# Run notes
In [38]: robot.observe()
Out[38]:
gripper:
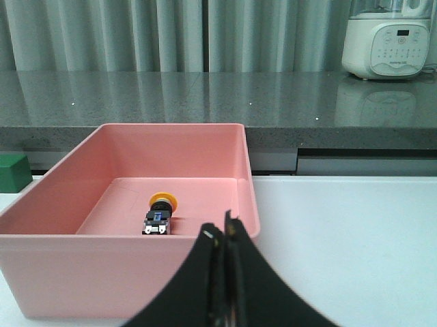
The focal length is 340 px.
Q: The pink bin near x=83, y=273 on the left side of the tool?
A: yes
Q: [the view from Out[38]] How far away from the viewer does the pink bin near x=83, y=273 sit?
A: 297 mm
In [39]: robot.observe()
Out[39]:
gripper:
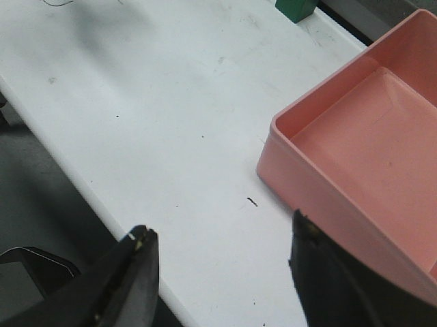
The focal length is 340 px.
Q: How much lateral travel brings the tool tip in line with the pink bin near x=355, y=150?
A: right by 176 mm
